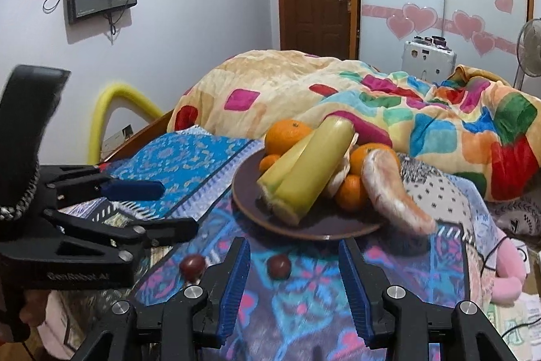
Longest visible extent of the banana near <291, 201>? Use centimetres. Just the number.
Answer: 11.5
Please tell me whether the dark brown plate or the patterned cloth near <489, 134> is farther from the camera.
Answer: patterned cloth
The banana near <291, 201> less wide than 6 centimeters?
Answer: yep
